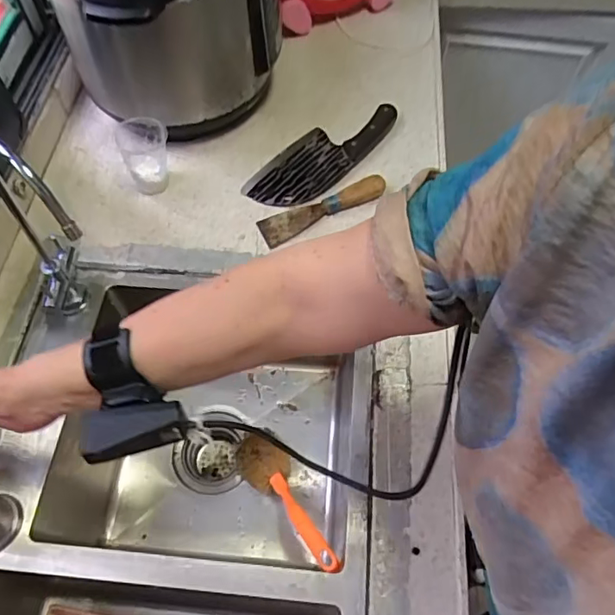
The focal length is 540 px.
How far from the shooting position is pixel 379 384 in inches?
23.28

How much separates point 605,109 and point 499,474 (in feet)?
0.64

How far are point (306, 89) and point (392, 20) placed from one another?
258mm

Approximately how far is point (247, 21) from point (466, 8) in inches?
22.67

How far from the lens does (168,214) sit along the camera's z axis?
0.72 metres

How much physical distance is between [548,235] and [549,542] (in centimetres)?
16.9

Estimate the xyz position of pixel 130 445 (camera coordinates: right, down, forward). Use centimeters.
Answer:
(-12.1, 9.5, 36.7)

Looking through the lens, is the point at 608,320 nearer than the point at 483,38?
Yes

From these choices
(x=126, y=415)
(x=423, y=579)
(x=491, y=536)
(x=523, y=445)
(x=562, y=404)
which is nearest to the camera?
(x=562, y=404)

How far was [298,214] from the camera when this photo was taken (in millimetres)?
705

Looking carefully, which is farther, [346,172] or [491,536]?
[346,172]

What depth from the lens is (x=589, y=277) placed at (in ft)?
0.79

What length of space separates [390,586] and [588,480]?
29.4cm

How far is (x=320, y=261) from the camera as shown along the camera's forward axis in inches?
13.41

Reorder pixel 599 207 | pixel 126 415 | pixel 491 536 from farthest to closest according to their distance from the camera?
pixel 126 415
pixel 491 536
pixel 599 207

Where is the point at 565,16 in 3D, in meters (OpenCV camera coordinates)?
(0.491, -0.553, 1.050)

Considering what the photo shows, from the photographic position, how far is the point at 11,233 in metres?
0.63

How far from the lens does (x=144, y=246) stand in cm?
67.2

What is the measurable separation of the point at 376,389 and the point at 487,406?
0.966 feet

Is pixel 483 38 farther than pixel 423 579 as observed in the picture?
Yes

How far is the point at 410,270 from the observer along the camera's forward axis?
29.1 centimetres

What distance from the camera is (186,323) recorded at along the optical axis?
1.184 feet

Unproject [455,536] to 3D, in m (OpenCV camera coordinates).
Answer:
(0.138, 0.214, 0.506)
